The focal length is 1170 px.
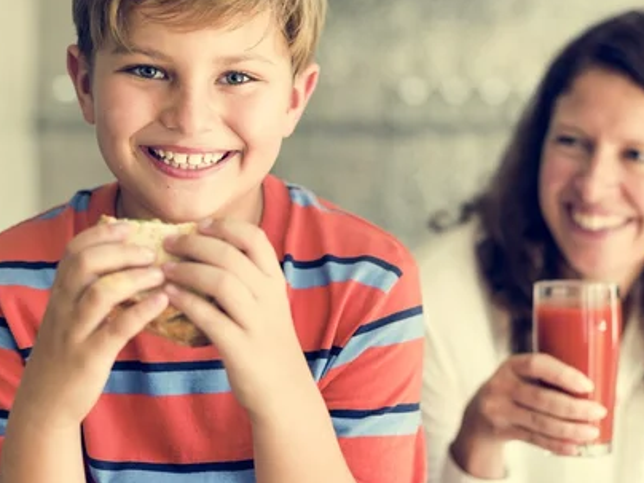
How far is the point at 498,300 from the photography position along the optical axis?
69.0 inches

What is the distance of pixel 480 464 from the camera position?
1.53 metres

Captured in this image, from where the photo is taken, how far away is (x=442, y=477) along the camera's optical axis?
1.58m

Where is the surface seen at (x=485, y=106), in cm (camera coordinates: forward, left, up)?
(338, -47, 39)

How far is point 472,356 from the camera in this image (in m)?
1.72

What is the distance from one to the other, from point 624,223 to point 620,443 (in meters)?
0.33

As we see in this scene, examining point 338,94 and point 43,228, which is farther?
point 338,94

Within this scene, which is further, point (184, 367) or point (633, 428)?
point (633, 428)

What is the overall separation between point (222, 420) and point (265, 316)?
7.5 inches

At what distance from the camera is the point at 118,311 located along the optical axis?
93 centimetres

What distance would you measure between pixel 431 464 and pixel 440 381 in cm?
12

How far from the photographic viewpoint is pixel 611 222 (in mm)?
1643

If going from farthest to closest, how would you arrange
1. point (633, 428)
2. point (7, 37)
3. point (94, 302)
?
point (7, 37) → point (633, 428) → point (94, 302)

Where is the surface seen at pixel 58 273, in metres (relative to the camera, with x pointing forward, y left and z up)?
(0.94, 0.21, -0.03)

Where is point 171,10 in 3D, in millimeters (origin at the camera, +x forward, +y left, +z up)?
(990, 127, 195)

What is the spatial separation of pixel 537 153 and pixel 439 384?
416 millimetres

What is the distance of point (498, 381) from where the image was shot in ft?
4.70

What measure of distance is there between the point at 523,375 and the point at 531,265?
363 mm

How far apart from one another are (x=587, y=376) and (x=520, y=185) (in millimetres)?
493

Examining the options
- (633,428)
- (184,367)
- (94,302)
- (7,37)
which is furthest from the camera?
(7,37)

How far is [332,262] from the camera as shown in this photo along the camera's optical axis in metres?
1.13

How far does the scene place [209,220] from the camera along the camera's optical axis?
97cm

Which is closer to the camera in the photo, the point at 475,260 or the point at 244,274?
the point at 244,274
